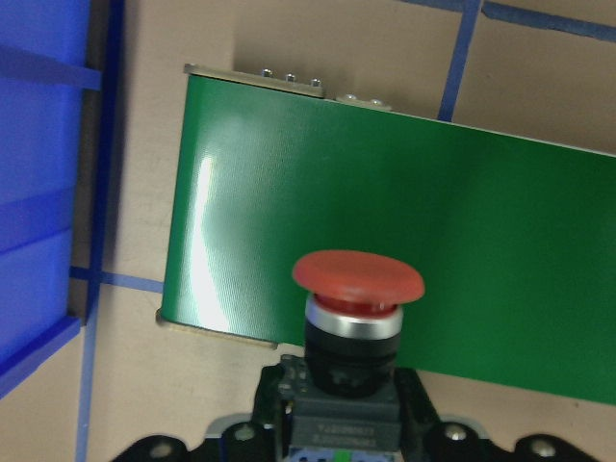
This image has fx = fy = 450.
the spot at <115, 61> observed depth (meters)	0.32
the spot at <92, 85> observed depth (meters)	0.31
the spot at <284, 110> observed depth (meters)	0.25
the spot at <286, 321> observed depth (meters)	0.28
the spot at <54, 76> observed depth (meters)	0.27
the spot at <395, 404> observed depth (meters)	0.13
